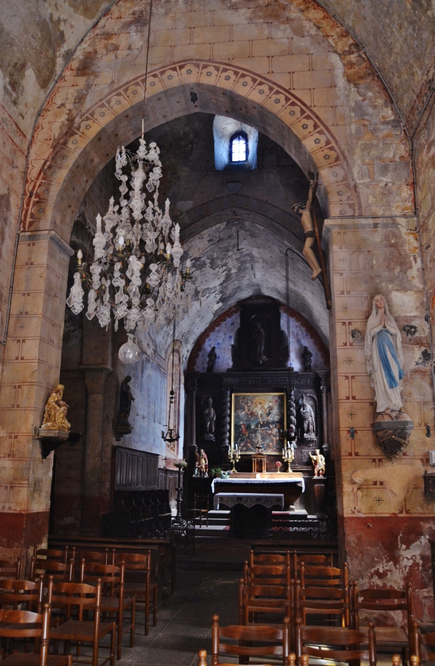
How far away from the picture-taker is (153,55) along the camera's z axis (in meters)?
9.47

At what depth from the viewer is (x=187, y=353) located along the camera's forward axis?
843 inches

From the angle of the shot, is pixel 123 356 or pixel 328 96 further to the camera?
pixel 328 96

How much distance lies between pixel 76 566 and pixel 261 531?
24.3 feet

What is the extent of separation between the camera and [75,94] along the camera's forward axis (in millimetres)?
9484

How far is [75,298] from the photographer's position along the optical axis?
22.5ft

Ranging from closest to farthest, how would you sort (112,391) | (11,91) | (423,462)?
(423,462), (11,91), (112,391)

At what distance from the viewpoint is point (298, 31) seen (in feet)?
30.2

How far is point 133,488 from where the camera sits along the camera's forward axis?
14.6m

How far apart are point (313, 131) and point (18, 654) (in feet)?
25.2

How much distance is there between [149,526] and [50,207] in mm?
7412

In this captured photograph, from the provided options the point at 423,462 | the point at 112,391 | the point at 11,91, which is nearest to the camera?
the point at 423,462

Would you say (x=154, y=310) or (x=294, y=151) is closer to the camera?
(x=154, y=310)

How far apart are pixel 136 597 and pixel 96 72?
8.16 m

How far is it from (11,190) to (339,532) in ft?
22.8

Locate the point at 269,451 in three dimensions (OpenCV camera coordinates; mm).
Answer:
(1869, 4252, 20453)

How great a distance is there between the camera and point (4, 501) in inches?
313

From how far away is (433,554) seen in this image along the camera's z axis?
6.96 m

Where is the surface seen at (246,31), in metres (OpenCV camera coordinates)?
(0.48, -4.92, 9.31)

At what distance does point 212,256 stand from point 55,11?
8.65 m

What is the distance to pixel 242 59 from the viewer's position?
9.20 meters

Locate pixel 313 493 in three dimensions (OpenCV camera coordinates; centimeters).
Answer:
(322, 542, 1922)

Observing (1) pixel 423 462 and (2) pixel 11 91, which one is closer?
(1) pixel 423 462
